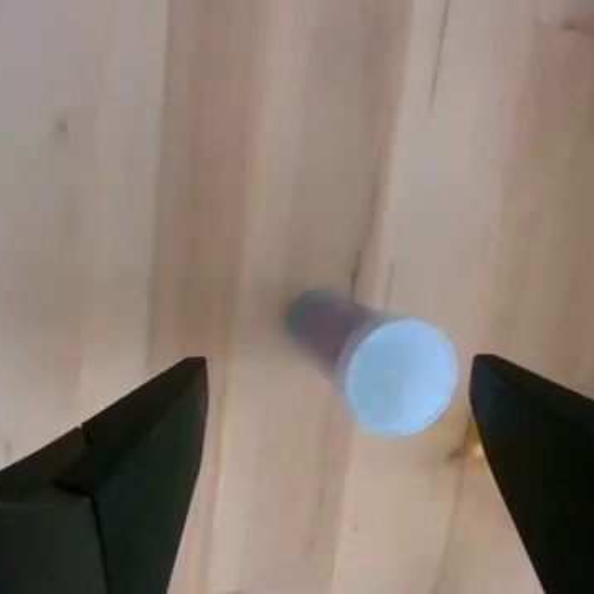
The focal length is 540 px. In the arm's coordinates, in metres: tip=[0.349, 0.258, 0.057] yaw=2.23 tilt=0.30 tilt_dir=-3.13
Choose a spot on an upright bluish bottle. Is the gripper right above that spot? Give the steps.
Upright bluish bottle: at (388, 372)
Going straight down, the gripper lands at: (350, 380)
Gap right in the image ≈ 0.008 m
Gap up in the image ≈ 0.001 m
Image right, in the arm's axes = (cos(yaw), sin(yaw)) = (cos(2.23), sin(2.23)) = (-0.612, 0.790)
Image up, in the arm's axes = (-sin(yaw), cos(yaw)) = (-0.790, -0.612)
Move = gap right × image right + gap up × image up = 0.008 × (-0.612, 0.790) + 0.001 × (-0.790, -0.612) = (-0.006, 0.006) m
New position = tip + move = (0.349, 0.258) + (-0.006, 0.006) = (0.343, 0.264) m
Length of the move = √((-0.006)² + 0.006²) = 0.008 m
Lined up (within 0.02 m)? 0.008 < 0.02, so yes
